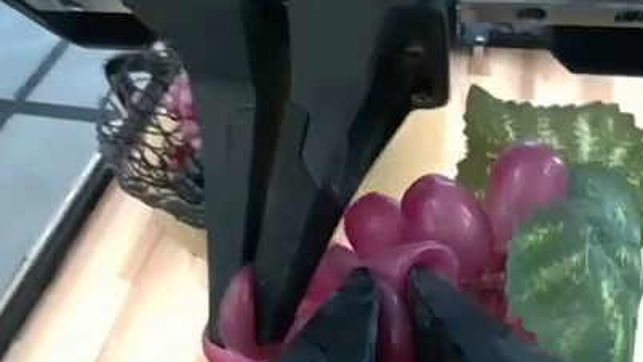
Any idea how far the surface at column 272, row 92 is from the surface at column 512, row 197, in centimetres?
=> Around 6.1 centimetres.
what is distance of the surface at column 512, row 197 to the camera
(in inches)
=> Around 4.7 inches.
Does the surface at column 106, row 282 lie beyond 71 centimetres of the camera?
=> No.
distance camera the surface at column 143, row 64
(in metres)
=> Around 0.724 metres.
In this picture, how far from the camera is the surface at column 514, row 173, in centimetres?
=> Around 12.1 centimetres.
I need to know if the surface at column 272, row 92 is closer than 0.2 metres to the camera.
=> Yes.
